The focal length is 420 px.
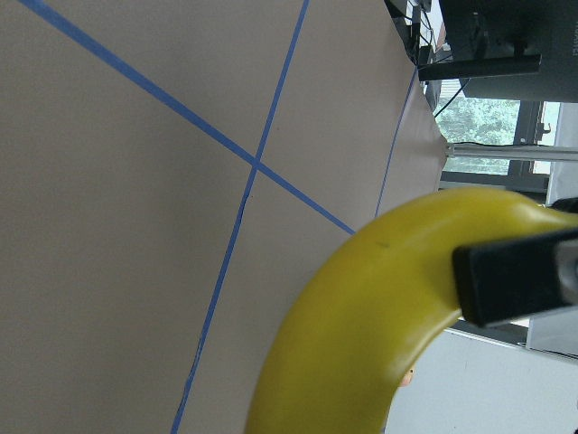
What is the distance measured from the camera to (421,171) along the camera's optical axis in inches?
40.78

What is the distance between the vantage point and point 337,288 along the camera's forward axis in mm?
120

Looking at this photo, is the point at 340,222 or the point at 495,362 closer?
the point at 340,222

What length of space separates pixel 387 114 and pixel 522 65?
0.340m

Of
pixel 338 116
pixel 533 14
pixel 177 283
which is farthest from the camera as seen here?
pixel 533 14

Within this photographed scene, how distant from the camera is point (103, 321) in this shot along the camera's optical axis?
1.180 ft

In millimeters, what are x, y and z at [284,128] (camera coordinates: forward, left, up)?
(541, 6, 116)

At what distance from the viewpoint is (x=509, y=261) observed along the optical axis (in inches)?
4.30

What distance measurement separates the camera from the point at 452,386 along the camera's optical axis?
1994 mm

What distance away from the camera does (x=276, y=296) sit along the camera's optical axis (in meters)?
0.580

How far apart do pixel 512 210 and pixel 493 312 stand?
0.034m

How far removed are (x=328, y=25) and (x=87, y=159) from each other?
0.408m

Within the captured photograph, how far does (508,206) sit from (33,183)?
0.993 feet

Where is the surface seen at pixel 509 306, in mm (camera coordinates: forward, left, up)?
(108, -57, -23)

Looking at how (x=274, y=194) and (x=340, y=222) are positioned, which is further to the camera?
(x=340, y=222)

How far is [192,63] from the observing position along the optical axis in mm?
402

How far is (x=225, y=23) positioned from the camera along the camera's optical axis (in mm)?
431

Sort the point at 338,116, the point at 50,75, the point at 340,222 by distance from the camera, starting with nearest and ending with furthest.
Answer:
the point at 50,75, the point at 338,116, the point at 340,222

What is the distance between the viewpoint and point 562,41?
887 millimetres

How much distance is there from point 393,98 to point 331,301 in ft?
2.554

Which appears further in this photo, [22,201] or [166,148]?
[166,148]

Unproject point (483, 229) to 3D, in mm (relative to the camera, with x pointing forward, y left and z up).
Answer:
(121, -56, -3)

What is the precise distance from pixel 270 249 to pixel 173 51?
0.885ft
